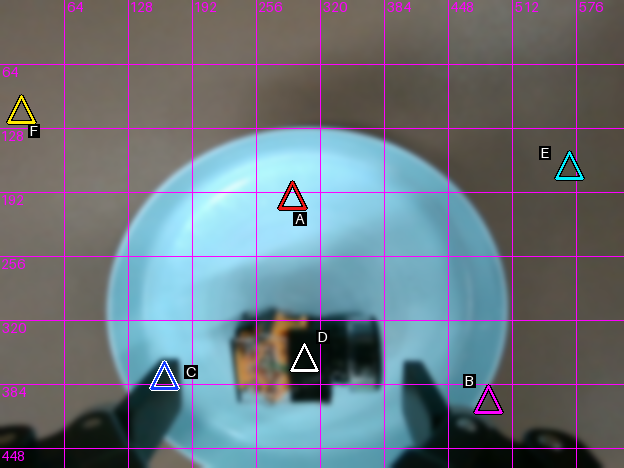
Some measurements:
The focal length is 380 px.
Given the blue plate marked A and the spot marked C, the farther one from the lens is the blue plate marked A.
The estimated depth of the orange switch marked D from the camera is 16.6 centimeters.
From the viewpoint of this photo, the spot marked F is 16.8 centimeters away.
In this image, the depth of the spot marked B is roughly 21.3 centimeters.
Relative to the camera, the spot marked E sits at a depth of 18.0 centimeters.
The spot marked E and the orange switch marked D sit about 15.4 centimeters from each other.
